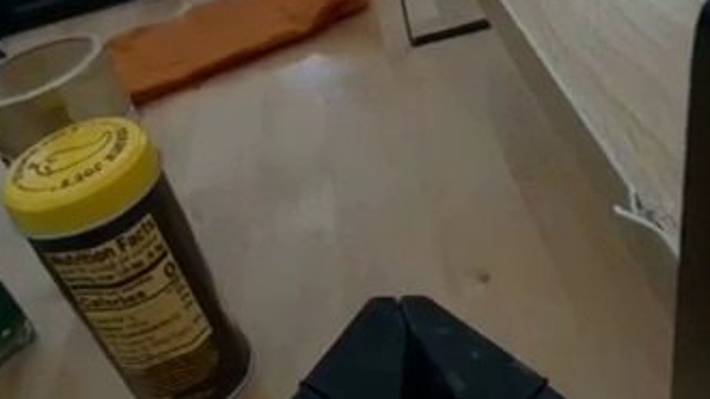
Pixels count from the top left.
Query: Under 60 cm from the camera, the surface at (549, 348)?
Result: yes
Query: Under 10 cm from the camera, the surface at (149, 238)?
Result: no
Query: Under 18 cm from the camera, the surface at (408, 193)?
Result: no
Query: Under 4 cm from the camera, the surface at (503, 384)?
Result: no
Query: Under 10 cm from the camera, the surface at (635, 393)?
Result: no
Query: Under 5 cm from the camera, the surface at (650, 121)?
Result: no
